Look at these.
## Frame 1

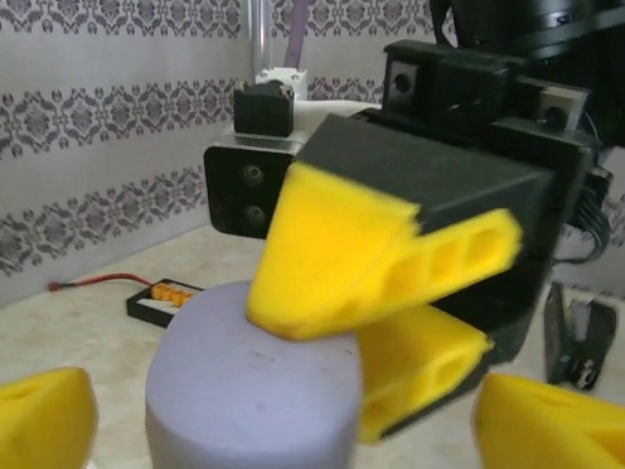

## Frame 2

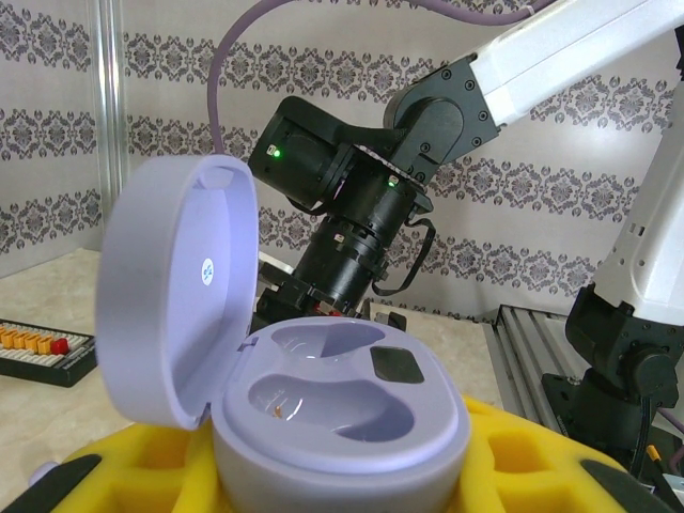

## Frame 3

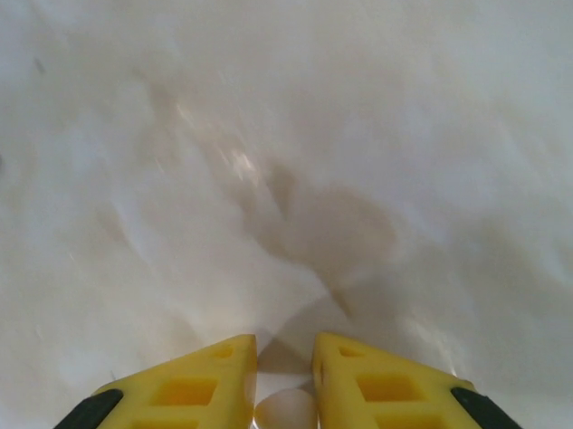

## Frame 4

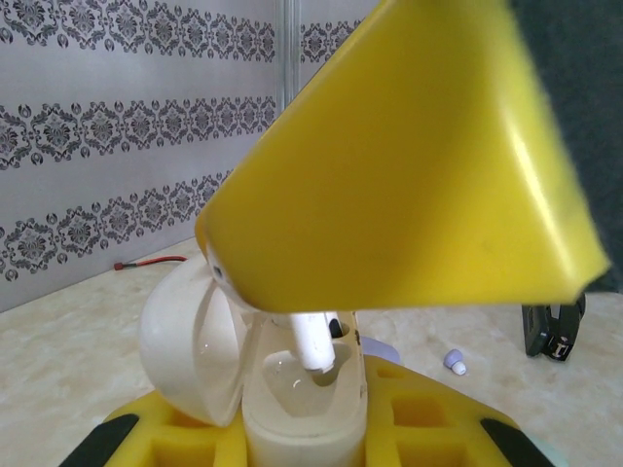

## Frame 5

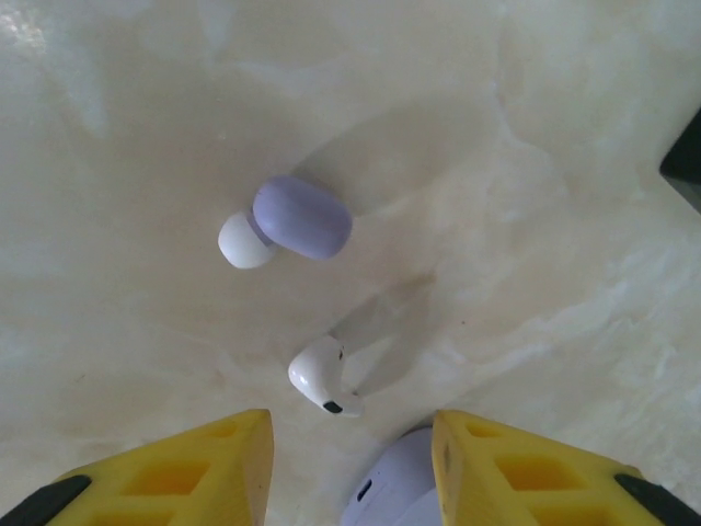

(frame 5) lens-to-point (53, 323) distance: 0.09 m.
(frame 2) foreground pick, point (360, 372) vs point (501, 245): Point (360, 372).
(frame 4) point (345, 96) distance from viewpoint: 0.03 m.
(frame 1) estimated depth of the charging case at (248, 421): 0.08 m.
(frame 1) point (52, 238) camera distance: 0.59 m.
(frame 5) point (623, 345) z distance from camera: 0.17 m.
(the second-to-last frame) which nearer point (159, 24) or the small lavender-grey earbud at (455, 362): The small lavender-grey earbud at (455, 362).
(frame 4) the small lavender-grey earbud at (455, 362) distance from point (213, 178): 0.52 m.
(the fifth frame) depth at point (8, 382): 0.09 m.
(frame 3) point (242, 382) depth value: 0.07 m.
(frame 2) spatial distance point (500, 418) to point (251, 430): 0.04 m.
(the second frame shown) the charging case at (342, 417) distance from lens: 0.07 m.
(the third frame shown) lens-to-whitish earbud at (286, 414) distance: 0.09 m.
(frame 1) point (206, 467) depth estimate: 0.08 m.
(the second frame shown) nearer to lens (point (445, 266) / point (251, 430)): Point (251, 430).
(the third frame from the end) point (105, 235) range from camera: 0.10 m.
